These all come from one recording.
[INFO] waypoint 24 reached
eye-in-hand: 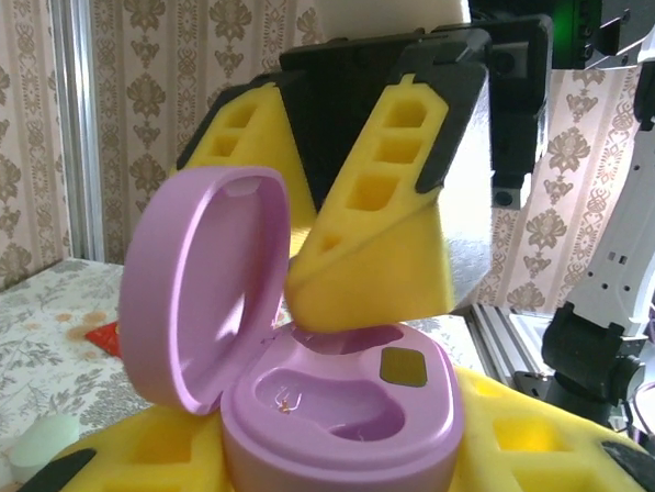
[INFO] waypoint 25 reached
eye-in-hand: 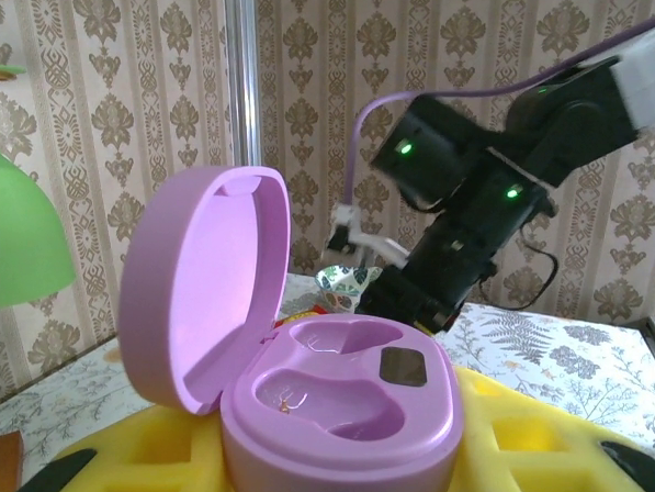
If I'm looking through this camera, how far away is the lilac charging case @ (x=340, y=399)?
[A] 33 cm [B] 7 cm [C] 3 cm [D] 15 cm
[B] 7 cm
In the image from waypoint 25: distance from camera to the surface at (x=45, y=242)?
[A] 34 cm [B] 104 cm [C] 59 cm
[A] 34 cm
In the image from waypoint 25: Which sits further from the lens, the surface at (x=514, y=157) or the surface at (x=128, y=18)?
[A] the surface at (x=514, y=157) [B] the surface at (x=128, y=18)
[B] the surface at (x=128, y=18)
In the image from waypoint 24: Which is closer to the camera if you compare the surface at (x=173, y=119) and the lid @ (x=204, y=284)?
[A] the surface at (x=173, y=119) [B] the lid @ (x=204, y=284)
[B] the lid @ (x=204, y=284)
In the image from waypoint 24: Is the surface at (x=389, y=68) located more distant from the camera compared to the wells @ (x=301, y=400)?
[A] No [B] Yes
[B] Yes
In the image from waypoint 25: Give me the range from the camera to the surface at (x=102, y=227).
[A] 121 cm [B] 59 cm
[B] 59 cm
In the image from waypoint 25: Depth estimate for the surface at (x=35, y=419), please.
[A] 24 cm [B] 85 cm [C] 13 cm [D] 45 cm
[D] 45 cm
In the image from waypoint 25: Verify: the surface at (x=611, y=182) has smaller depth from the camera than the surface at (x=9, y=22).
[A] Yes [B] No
[B] No
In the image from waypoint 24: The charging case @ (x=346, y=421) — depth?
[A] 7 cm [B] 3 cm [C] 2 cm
[A] 7 cm
